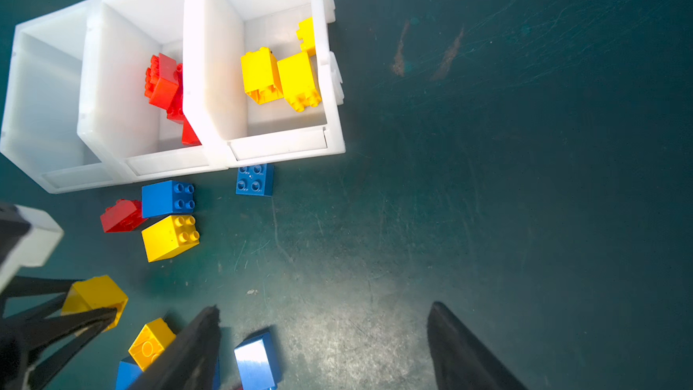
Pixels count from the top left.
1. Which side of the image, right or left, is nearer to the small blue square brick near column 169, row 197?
left
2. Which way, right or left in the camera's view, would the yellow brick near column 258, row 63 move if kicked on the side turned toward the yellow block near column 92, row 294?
right
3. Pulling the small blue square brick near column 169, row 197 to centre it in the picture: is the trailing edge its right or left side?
left
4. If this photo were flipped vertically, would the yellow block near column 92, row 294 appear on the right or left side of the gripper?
left
